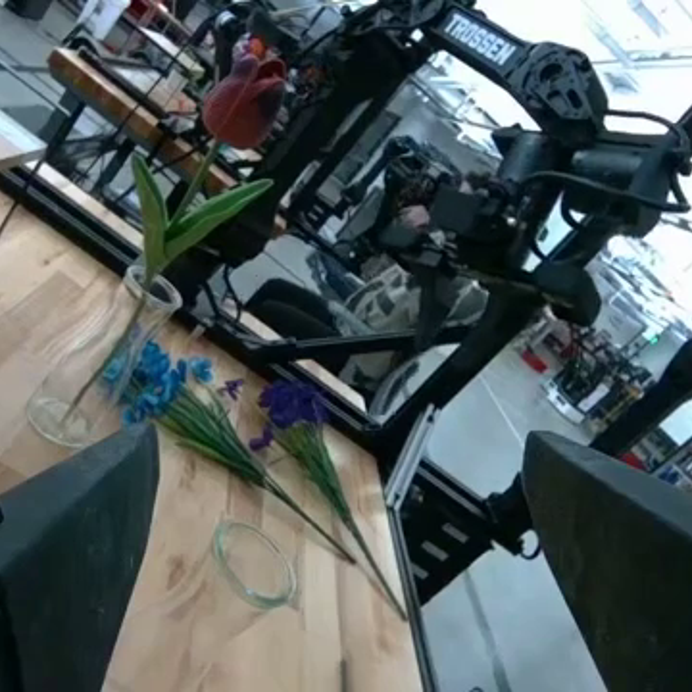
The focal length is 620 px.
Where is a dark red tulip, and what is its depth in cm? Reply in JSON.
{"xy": [243, 102], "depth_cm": 31.2}
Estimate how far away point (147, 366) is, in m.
0.608
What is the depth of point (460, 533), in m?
0.947
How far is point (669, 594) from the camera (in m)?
0.072
